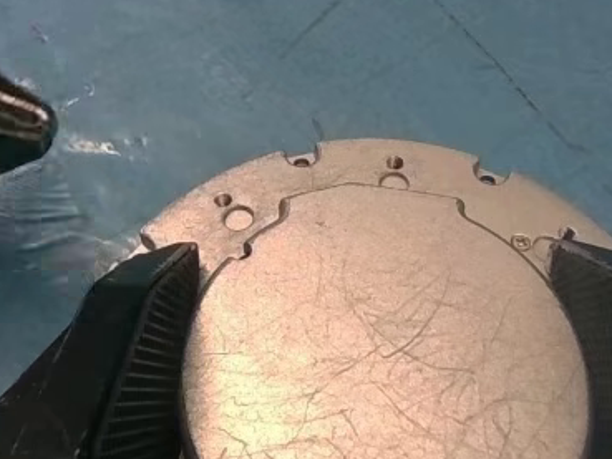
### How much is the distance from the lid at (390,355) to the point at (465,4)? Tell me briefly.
129 millimetres

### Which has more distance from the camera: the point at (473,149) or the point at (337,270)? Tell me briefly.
I think the point at (473,149).

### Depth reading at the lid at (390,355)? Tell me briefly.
90 millimetres, roughly.

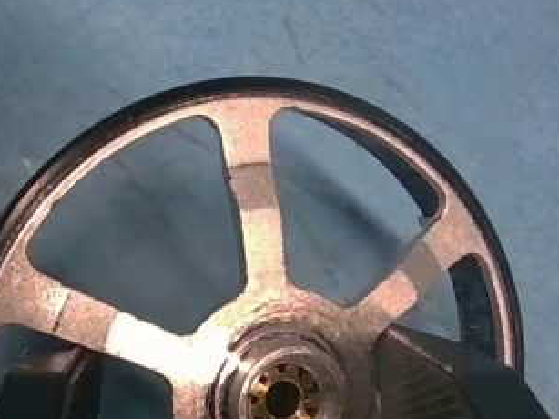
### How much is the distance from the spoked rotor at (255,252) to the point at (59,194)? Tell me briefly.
28 millimetres

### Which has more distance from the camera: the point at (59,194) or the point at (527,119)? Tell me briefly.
I think the point at (527,119).

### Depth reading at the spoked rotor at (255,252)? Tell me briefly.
97 millimetres, roughly.

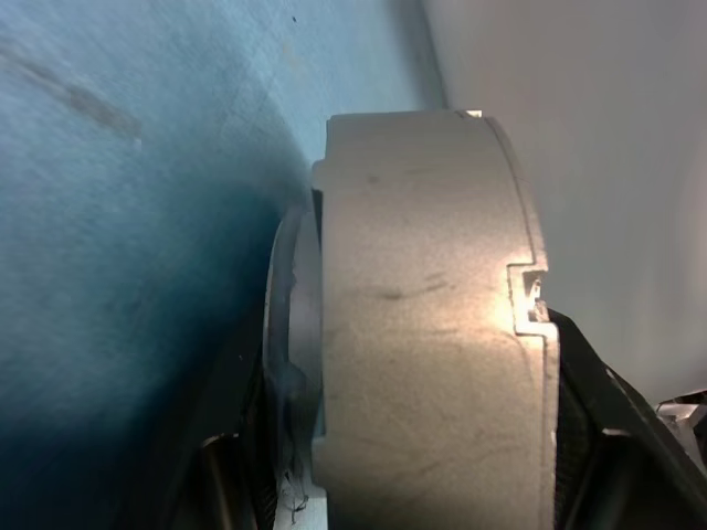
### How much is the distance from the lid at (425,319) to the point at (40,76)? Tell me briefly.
66 millimetres

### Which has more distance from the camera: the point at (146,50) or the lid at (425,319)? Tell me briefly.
I think the point at (146,50).

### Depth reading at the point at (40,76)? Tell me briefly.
63 millimetres, roughly.

